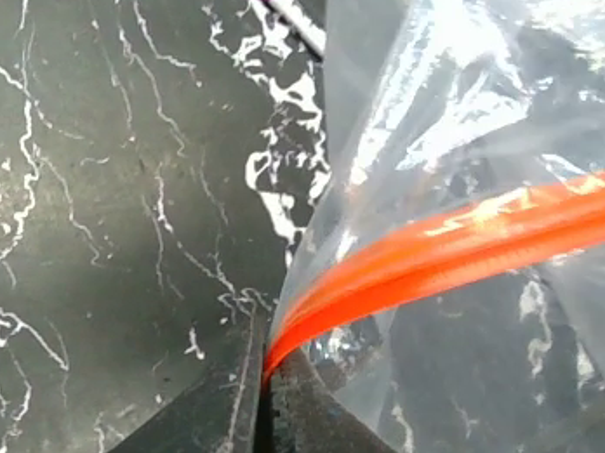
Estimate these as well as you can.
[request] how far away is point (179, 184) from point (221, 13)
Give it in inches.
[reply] about 3.8 in
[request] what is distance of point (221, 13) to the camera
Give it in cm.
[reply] about 40.1 cm
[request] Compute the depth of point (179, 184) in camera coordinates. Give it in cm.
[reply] about 37.7 cm
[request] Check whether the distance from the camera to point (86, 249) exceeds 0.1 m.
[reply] yes
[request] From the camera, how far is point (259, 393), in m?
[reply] about 0.108 m
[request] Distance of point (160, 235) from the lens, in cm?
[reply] about 36.9 cm
